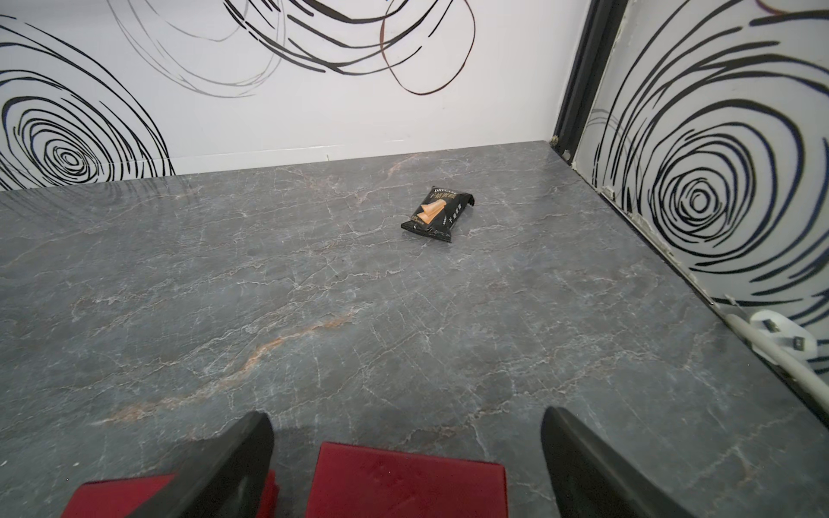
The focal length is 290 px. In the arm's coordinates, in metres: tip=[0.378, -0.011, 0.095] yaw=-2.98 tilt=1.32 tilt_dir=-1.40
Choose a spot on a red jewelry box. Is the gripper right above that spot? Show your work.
Red jewelry box: at (410, 479)
Spot straight below the gripper: (413, 470)
Error right in the picture ≈ -0.001 m
Error up in the picture ≈ -0.003 m
Picture right, in the arm's axes = (cos(yaw), sin(yaw)) = (cos(-2.98), sin(-2.98)) = (-0.987, -0.161)
Picture up, in the arm's axes = (-sin(yaw), cos(yaw)) = (0.161, -0.987)
Move = error right · picture right + error up · picture up = -0.001 · (-0.987, -0.161) + (-0.003) · (0.161, -0.987) = (0.001, 0.003) m
New position = tip + move = (0.378, -0.011) + (0.001, 0.003) = (0.379, -0.008) m
Distance to move = √(0.001² + 0.003²) = 0.003 m
Lined up (within 0.02 m)? 0.003 < 0.02, so yes
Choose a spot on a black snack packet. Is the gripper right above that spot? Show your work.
Black snack packet: at (437, 213)
Spot straight below the gripper: (413, 470)
Error right in the picture ≈ 0.025 m
Error up in the picture ≈ 0.206 m
Picture right, in the arm's axes = (cos(yaw), sin(yaw)) = (cos(-2.98), sin(-2.98)) = (-0.987, -0.161)
Picture up, in the arm's axes = (-sin(yaw), cos(yaw)) = (0.161, -0.987)
Move = error right · picture right + error up · picture up = 0.025 · (-0.987, -0.161) + 0.206 · (0.161, -0.987) = (0.008, -0.207) m
New position = tip + move = (0.378, -0.011) + (0.008, -0.207) = (0.386, -0.218) m
Distance to move = √(0.008² + (-0.207)²) = 0.207 m
Lined up (within 0.02 m)? 0.207 ≥ 0.02, so no
